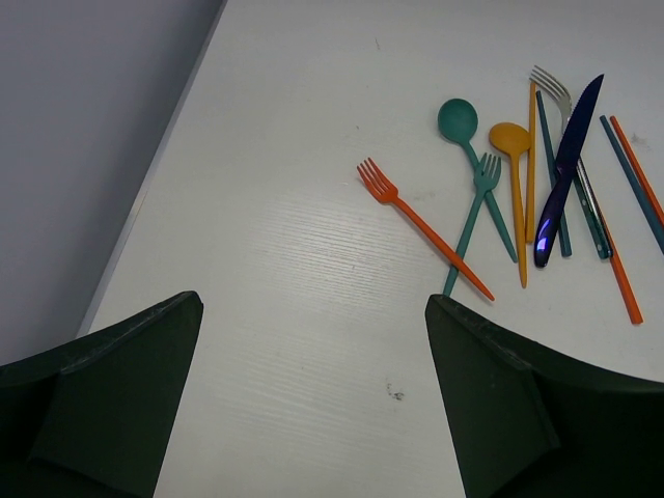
**Give the straight-line distance between the teal spoon seen at column 458, row 116 and the tool tip. I need it in metres. Answer in JSON.**
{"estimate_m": 0.332}

**How far should you strafe to line up with the navy knife in metres? Answer in JSON. Count right as positive.**
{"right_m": 0.242}

**How far do I need to slide sideways to line up with the metal fork seen at column 545, row 80 in metres? Answer in JSON. Positive means right.**
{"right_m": 0.237}

**How far do I need to slide sideways to line up with the orange fork seen at column 384, row 191 in metres? Answer in JSON. Positive means right.**
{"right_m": 0.059}

